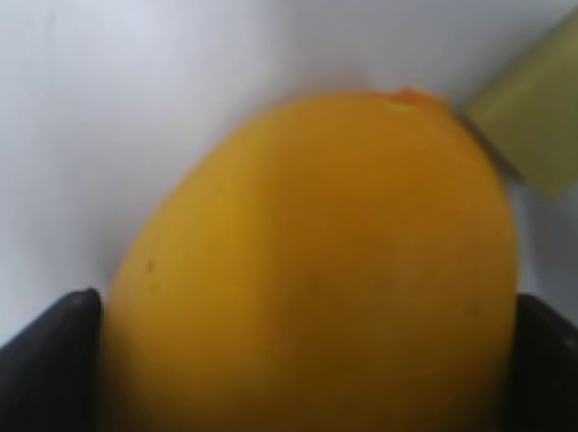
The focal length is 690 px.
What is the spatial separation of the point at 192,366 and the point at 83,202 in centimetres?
5.2

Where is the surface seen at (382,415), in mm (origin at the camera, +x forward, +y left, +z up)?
(90, -12, -25)

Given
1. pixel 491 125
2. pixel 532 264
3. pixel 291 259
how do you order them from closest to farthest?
1. pixel 291 259
2. pixel 491 125
3. pixel 532 264

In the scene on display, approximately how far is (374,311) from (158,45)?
0.198ft

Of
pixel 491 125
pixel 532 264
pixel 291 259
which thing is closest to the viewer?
pixel 291 259

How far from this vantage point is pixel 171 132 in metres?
0.124

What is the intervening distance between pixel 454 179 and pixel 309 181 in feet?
0.072

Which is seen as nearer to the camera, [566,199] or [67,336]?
[67,336]

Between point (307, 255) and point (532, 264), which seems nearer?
point (307, 255)

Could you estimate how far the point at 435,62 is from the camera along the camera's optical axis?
119 millimetres

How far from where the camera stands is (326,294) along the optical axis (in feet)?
0.290

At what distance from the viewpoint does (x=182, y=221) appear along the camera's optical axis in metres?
0.096

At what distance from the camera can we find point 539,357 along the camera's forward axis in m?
0.102

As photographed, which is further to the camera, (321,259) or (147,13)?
(147,13)

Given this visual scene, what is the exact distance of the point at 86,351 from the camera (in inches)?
4.30

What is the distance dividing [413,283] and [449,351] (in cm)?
1.1

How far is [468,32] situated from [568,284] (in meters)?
0.055

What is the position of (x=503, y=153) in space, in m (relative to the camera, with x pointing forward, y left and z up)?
(0.115, -0.036, 0.011)

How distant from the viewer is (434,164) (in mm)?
98

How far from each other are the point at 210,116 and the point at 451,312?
0.182 ft

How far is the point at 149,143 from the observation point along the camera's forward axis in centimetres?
12.5

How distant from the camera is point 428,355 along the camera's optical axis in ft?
0.301

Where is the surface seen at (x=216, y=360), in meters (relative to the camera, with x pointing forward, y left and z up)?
(0.089, 0.009, -0.018)
